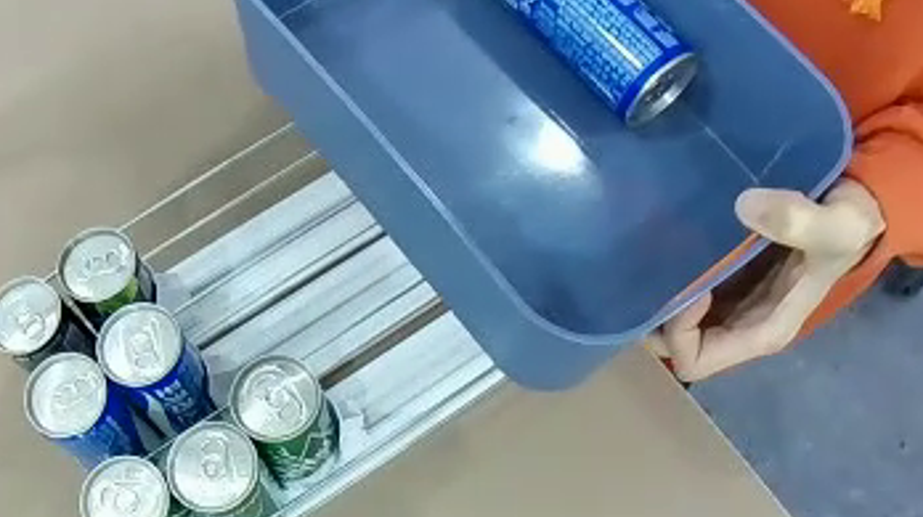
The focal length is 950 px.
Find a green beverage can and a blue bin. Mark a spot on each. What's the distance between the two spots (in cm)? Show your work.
Green beverage can: at (279, 401), depth ≈ 53.3 cm
Blue bin: at (563, 229), depth ≈ 47.5 cm
Gap in the image plane ≈ 17.5 cm
Depth gap = 53.3 − 47.5 = 5.8 cm
Straight-line distance = √(gap in the image plane² + depth gap²) = √(17.5² + 5.8²) = 18.4 cm
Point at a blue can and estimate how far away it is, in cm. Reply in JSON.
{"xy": [592, 22], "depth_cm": 45.9}
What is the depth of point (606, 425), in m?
0.666
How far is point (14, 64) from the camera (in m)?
0.793
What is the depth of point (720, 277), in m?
0.381
